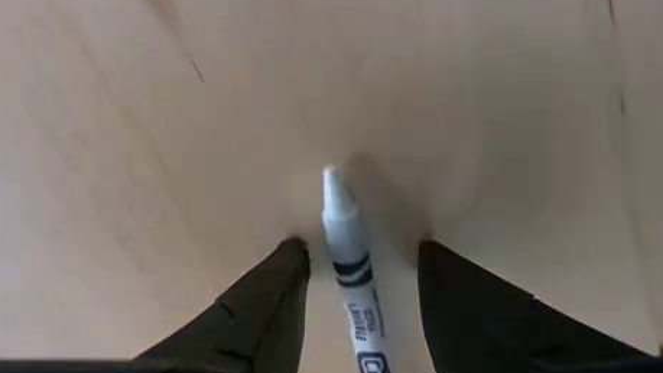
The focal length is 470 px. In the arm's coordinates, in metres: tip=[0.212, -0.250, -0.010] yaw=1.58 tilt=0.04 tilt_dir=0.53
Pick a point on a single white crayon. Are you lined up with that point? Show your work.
Single white crayon: pixel (354, 299)
Going straight down, the gripper lands at: (366, 266)
Offset right in the image ≈ -0.003 m
Offset up in the image ≈ -0.005 m
Image right, in the arm's axes = (cos(yaw), sin(yaw)) = (cos(1.58), sin(1.58)) = (-0.009, 1.000)
Image up, in the arm's axes = (-sin(yaw), cos(yaw)) = (-1.000, -0.009)
Move = offset right × image right + offset up × image up = -0.003 × (-0.009, 1.000) + (-0.005) × (-1.000, -0.009) = (0.005, -0.003) m
Target = tip + move = (0.212, -0.250) + (0.005, -0.003) = (0.217, -0.253) m
Distance to move = √(0.005² + (-0.003)²) = 0.006 m
Lined up (within 0.02 m)? 0.006 < 0.02, so yes
